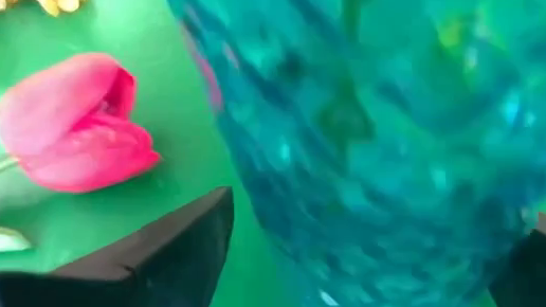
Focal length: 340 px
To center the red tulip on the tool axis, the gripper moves 9 cm left and 2 cm up.
